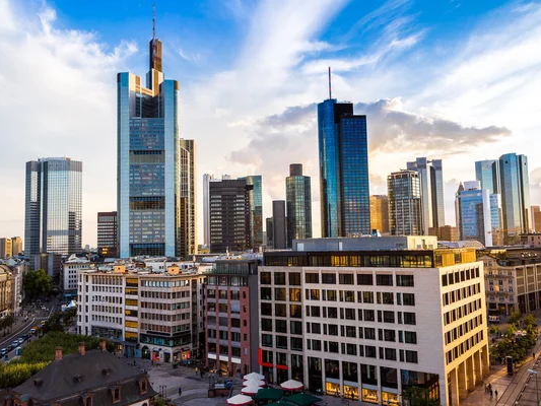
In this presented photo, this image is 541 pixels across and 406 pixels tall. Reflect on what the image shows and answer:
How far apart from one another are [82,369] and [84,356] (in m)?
2.32

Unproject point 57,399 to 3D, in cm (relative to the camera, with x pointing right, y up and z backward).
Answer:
(-2842, -2624, -6146)

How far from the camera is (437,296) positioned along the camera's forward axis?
77388 millimetres

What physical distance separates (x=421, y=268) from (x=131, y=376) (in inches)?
1988

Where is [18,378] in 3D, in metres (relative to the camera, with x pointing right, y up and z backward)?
(-43.49, -30.32, -79.63)

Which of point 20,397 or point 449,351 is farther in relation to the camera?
point 449,351

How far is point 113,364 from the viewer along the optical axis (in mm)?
70838

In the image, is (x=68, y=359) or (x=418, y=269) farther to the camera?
(x=418, y=269)

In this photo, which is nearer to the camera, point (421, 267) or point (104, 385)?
point (104, 385)

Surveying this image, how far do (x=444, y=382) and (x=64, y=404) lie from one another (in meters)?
57.5

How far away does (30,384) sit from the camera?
65.5 metres

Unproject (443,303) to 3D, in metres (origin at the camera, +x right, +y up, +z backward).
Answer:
(29.24, -17.15, -78.08)

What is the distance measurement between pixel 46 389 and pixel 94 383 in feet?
20.9

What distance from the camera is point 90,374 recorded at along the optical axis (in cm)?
6727

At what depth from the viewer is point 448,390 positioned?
77129 millimetres

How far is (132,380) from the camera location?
70.7 metres

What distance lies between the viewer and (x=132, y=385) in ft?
232

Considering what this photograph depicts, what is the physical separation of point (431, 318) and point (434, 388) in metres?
11.4

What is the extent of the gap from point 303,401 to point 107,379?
3169 cm

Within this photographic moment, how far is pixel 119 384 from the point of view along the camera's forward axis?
68.3 meters

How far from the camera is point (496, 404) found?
79.4 metres
